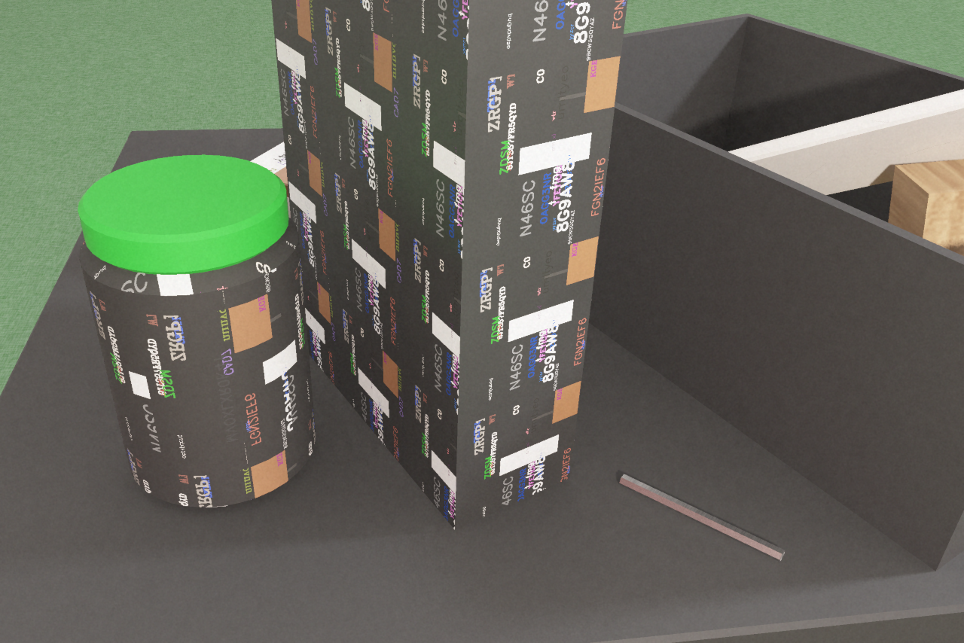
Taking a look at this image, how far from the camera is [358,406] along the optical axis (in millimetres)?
405

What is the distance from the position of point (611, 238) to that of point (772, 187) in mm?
105

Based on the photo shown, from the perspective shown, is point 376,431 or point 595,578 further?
point 376,431

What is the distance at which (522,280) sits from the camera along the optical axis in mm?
303

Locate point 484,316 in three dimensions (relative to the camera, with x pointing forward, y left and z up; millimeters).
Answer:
(301, -1, 2)

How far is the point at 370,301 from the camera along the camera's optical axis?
1.174 feet

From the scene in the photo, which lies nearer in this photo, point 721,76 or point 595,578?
point 595,578

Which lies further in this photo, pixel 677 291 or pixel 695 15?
pixel 695 15

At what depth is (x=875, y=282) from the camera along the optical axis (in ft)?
1.07

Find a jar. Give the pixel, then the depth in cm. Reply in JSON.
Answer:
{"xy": [201, 325], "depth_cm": 30.3}

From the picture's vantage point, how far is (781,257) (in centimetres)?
36.0

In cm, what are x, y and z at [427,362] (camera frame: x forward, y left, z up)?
(32.7, 2.0, -1.5)

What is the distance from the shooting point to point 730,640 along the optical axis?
0.32 metres

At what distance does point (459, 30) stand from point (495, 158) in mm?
40

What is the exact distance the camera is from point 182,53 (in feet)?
9.89

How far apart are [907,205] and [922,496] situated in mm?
146

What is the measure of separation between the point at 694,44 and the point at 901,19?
149.79 inches

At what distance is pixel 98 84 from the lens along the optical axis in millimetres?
2722
